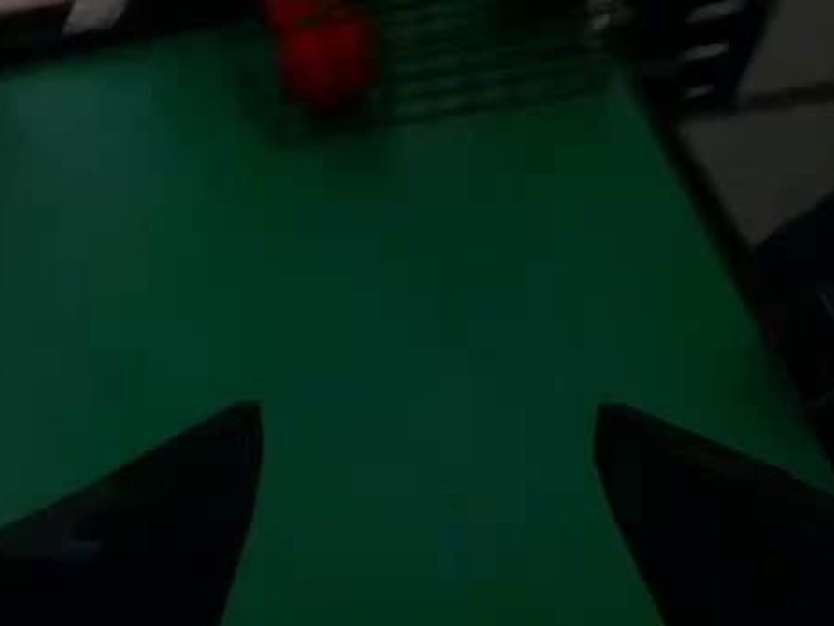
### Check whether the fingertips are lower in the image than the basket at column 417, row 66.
Yes.

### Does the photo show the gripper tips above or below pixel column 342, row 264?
In the photo, the gripper tips are below pixel column 342, row 264.

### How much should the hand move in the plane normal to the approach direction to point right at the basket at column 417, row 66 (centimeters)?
The gripper should go 1.4 centimeters right and 9.4 centimeters up.

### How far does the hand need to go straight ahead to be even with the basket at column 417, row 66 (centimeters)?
The basket at column 417, row 66: 40.3 centimeters.

